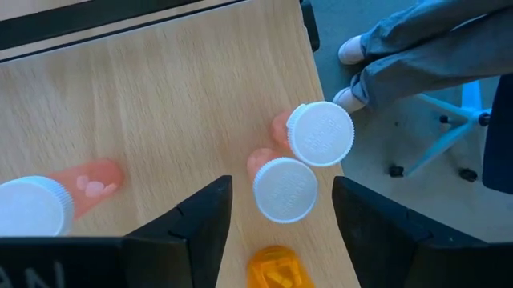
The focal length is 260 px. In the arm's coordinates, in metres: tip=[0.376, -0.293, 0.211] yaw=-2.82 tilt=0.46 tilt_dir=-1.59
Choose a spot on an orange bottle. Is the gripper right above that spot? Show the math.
Orange bottle: pixel (276, 271)
Going straight down, the gripper lands at: (282, 191)
Offset right in the picture ≈ 0.009 m, after correcting for the viewing angle (in raw pixels, the point is left of the landing spot)
Offset up in the picture ≈ -0.055 m
Picture right, in the arm's axes = (cos(yaw), sin(yaw)) = (cos(-2.82), sin(-2.82)) = (-0.949, -0.316)
Picture up, in the arm's axes = (-sin(yaw), cos(yaw)) = (0.316, -0.949)
Move = offset right × picture right + offset up × picture up = 0.009 × (-0.949, -0.316) + (-0.055) × (0.316, -0.949) = (-0.026, 0.049) m
Goal = tip + move = (0.376, -0.293) + (-0.026, 0.049) = (0.350, -0.244) m
Distance to move = √((-0.026)² + 0.049²) = 0.055 m
Lined up (within 0.02 m)? 0.055 ≥ 0.02, so no
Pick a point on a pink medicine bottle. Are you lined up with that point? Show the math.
Pink medicine bottle: pixel (46, 200)
Going straight down, the gripper lands at: (282, 191)
Offset right in the picture ≈ -0.089 m
Offset up in the picture ≈ -0.002 m
Picture right, in the arm's axes = (cos(yaw), sin(yaw)) = (cos(-2.82), sin(-2.82)) = (-0.949, -0.316)
Picture up, in the arm's axes = (-sin(yaw), cos(yaw)) = (0.316, -0.949)
Move = offset right × picture right + offset up × picture up = -0.089 × (-0.949, -0.316) + (-0.002) × (0.316, -0.949) = (0.084, 0.030) m
Goal = tip + move = (0.376, -0.293) + (0.084, 0.030) = (0.460, -0.263) m
Distance to move = √(0.084² + 0.030²) = 0.089 m
Lined up (within 0.02 m)? 0.089 ≥ 0.02, so no
